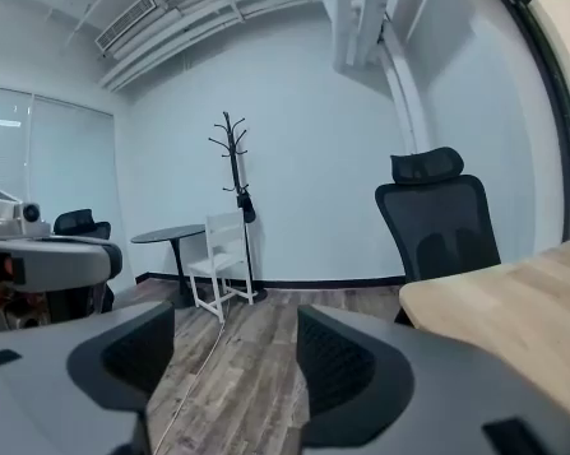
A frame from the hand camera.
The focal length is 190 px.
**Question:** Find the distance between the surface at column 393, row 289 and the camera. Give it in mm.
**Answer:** 1673 mm.

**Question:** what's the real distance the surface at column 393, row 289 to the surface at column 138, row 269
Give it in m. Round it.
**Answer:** 3.05 m.

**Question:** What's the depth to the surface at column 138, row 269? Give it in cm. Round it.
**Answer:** 218 cm.

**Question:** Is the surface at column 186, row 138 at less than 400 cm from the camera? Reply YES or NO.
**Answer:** YES.

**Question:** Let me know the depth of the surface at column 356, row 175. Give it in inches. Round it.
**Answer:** 64 in.

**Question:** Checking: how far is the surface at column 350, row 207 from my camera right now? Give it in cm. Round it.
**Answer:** 169 cm.

